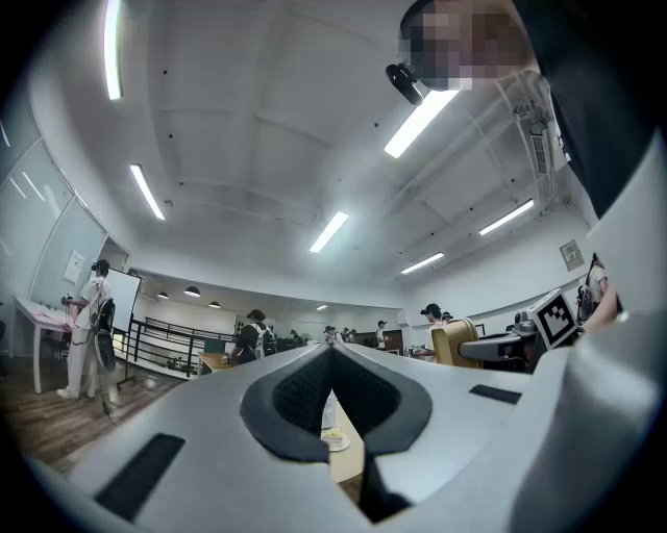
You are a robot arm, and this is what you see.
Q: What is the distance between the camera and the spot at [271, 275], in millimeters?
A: 3918 millimeters
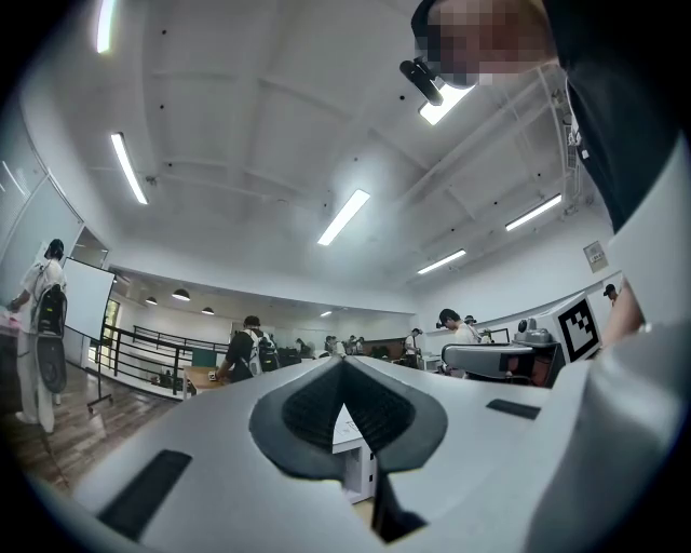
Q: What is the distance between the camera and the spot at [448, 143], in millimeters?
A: 1777 millimeters
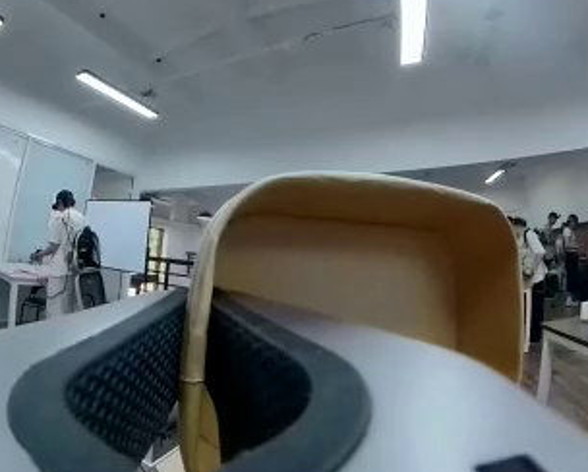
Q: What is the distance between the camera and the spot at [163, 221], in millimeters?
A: 6728 millimeters
